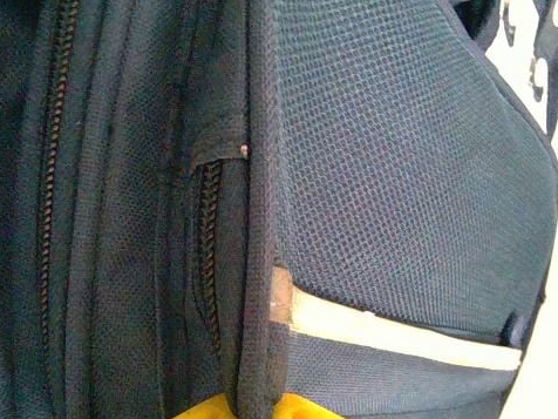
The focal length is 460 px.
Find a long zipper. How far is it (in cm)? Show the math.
Location: (210, 175)
Edge pixels: (208, 327), (209, 163)
Size in the image = √((209 - 208)² + (327 - 163)²) = 164 px
Physical size ≈ 3.1 cm
Distance from the camera = focal length · physical size / size in the image = 460 · 3.1 / 164 = 8.7 cm
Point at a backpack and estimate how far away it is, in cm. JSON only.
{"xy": [171, 188], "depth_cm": 10.1}
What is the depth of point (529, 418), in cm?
64.4
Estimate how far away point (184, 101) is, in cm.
9.7
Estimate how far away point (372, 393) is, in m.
0.136
